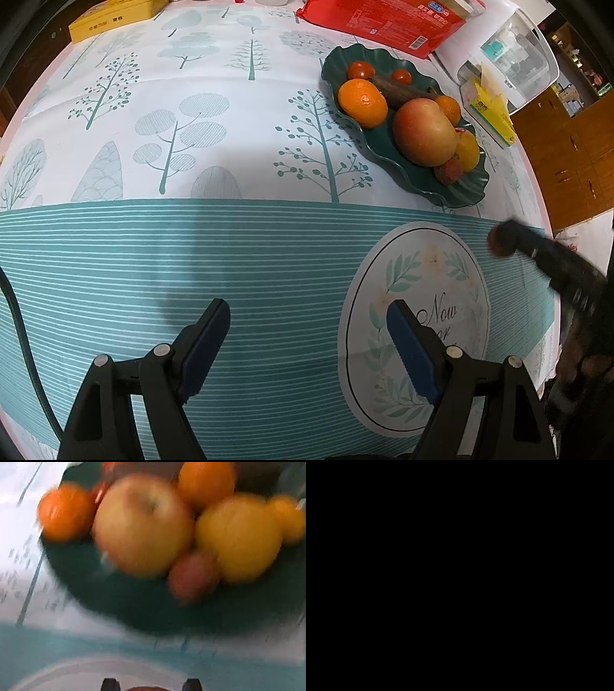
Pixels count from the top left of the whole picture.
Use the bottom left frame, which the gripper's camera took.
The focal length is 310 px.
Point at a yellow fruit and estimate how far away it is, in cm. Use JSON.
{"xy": [238, 540], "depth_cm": 17.0}
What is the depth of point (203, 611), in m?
0.190
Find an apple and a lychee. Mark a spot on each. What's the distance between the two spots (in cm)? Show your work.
Apple: pixel (143, 525), depth ≈ 17.2 cm
Lychee: pixel (192, 574), depth ≈ 18.0 cm
Offset in the image plane ≈ 4.0 cm
Depth offset = 18.0 - 17.2 = 0.8 cm
Total distance = sqrt(offset in the image plane^2 + depth offset^2) = sqrt(4.0^2 + 0.8^2) = 4.1 cm
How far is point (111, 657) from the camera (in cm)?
19.9
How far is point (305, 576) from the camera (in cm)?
18.0
